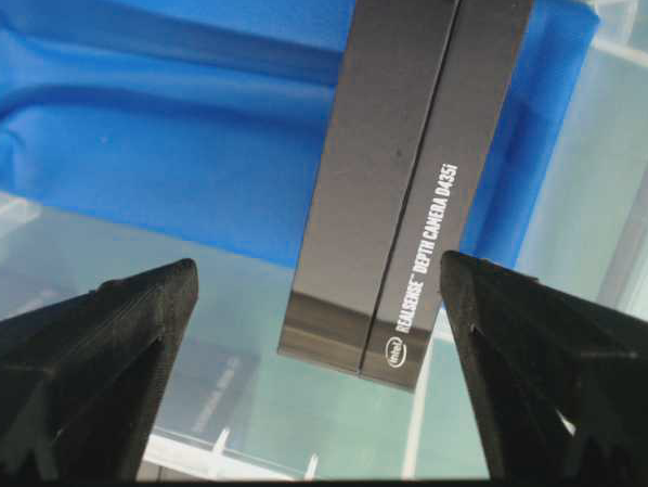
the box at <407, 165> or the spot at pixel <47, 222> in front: the box at <407, 165>
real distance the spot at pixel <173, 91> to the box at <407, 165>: 0.145 m
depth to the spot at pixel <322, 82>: 0.311 m
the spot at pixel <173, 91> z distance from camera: 0.326 m
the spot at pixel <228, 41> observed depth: 0.312 m
